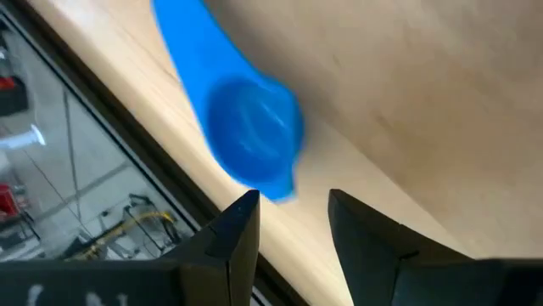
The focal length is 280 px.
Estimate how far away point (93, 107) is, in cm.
21.1
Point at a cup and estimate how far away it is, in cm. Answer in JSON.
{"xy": [247, 127], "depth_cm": 13.5}
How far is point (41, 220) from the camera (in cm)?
370.9
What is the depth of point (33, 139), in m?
3.383
